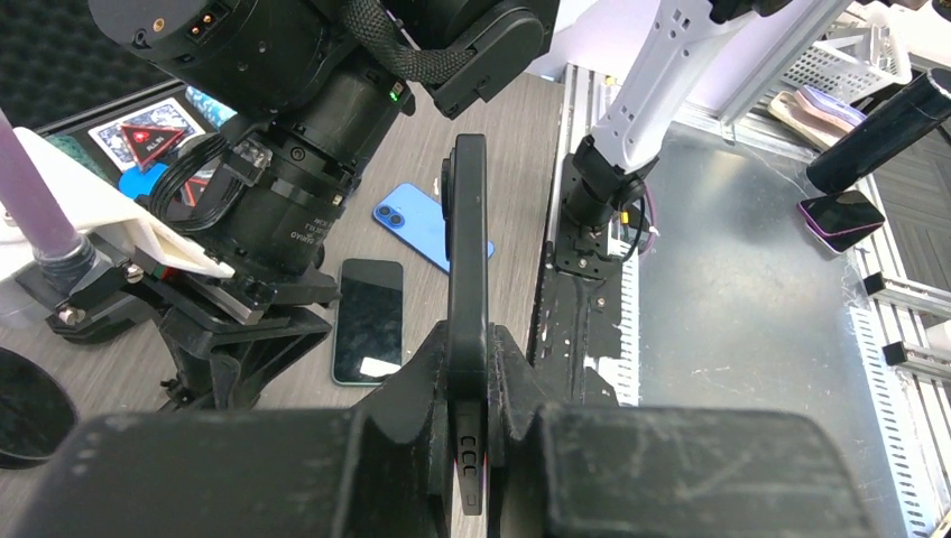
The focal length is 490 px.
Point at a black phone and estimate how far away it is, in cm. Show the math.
Pixel: (368, 342)
Opposite edges: (337, 320), (402, 324)
Size in the image = sqrt((402 - 337)**2 + (324 - 320)**2) = 65 px
True size ~ 6.9 cm
Distance = focal length * true size / size in the image = 490 * 6.9 / 65 = 52.0 cm
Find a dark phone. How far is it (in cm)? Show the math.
Pixel: (843, 218)
Opposite edges: (828, 195), (859, 240)
Size in the image = sqrt((859 - 828)**2 + (240 - 195)**2) = 55 px
True size ~ 8.6 cm
Distance = focal length * true size / size in the image = 490 * 8.6 / 55 = 76.6 cm
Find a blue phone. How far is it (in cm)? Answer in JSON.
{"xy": [407, 212], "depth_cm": 60.1}
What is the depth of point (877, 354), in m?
0.677
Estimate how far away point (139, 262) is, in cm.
16.4
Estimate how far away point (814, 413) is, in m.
0.605
